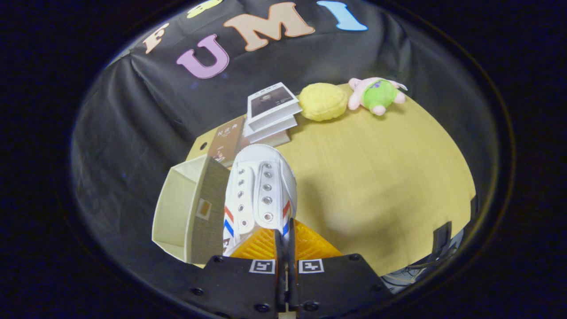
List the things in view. White shoe, pale box, brown box, white stacked item, yellow plush, pink and green plush, colored letters, table, gripper
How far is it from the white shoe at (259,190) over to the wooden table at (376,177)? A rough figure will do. The white shoe at (259,190) and the wooden table at (376,177) are 11 in apart.
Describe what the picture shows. A fisheye view shows a gripper at a white shoe on a wooden table, with boxes, plush toys and colorful letters on black cloth behind.
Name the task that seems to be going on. Gripping or moving a shoe
